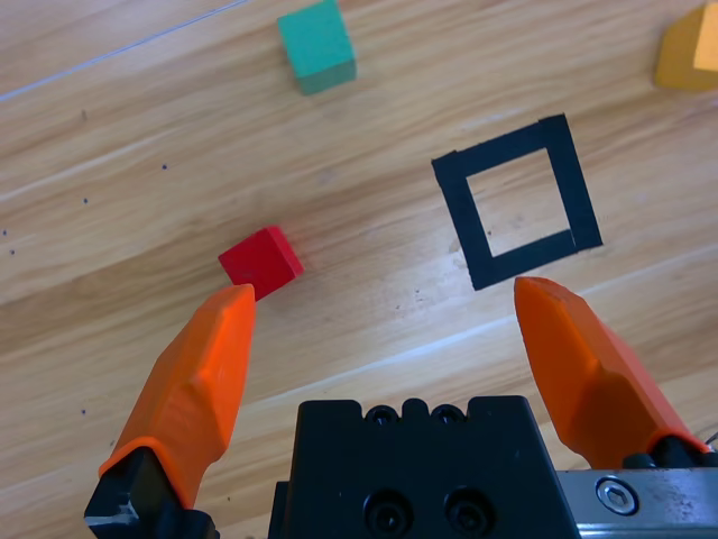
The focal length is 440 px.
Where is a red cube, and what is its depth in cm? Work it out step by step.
Pixel: (259, 259)
Opposite edges: (246, 238), (277, 288)
Size in pixels = sqrt((277 - 246)^2 + (288 - 238)^2) = 59 px
Actual size: about 3.9 cm
Depth = focal length * actual size / size in pixels = 440 * 3.9 / 59 = 29.1 cm
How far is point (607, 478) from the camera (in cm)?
7.2
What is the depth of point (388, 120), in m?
0.323
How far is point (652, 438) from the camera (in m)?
0.083
